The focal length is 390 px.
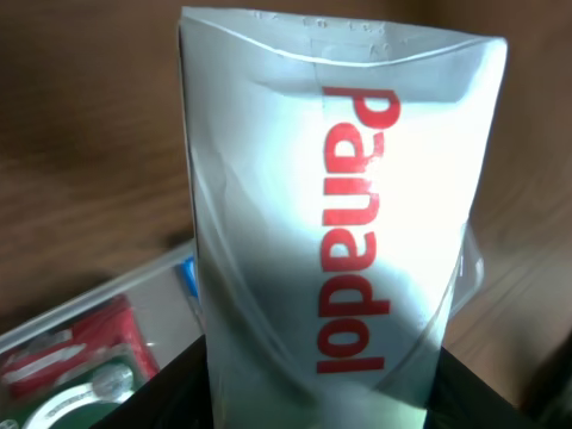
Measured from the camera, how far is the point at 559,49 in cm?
61.1

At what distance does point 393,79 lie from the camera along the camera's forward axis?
0.197ft

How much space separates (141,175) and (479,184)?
15.37 inches

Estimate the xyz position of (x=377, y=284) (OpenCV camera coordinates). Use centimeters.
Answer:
(1.6, 1.2, 6.5)

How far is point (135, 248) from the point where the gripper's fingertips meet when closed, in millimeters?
213

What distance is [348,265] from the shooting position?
0.06 meters

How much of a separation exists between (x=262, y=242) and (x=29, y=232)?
0.24 metres

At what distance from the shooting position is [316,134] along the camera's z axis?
0.06m

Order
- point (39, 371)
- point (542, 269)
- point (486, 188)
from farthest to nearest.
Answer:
point (542, 269)
point (486, 188)
point (39, 371)

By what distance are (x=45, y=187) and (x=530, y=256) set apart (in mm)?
547

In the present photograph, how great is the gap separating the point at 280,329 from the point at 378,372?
20 mm

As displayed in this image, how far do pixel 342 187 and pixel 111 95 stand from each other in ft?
0.89

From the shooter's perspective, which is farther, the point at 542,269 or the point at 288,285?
the point at 542,269

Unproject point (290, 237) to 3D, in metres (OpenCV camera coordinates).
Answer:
(0.001, 0.004, 0.062)

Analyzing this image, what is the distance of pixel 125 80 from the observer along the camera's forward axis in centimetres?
28.9

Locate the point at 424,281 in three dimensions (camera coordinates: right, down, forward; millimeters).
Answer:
(25, 12, 67)

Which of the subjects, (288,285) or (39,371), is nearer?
(288,285)

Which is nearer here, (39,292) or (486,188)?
(39,292)

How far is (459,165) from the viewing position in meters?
0.07

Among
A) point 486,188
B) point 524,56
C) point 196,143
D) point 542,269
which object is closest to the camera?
point 196,143

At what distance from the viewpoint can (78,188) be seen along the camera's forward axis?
0.27m

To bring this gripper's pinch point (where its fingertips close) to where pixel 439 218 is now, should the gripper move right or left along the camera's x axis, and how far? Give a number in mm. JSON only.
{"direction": "right", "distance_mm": 23}

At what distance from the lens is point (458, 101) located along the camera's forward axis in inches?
2.43

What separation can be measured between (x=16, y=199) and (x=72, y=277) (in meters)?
0.06

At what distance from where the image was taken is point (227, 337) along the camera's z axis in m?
0.07

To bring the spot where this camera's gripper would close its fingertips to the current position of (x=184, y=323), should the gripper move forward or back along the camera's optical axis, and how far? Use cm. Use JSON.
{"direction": "forward", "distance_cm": 18.9}

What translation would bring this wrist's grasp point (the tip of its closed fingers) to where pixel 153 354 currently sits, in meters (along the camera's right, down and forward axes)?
(-0.095, 0.063, 0.175)
